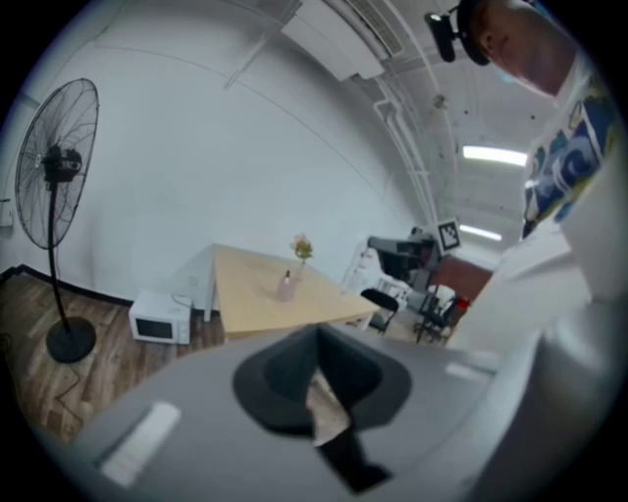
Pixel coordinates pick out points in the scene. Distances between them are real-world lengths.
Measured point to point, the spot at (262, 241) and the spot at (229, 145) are 0.88 m apart.
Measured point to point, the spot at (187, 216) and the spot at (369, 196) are 2.28 m apart.
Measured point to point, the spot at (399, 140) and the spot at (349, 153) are 0.76 m apart.
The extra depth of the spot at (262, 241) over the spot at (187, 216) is 0.44 m.
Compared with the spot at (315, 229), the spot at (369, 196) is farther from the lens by 0.46 m.
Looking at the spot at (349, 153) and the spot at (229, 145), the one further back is the spot at (349, 153).
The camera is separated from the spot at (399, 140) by 1.58 m.
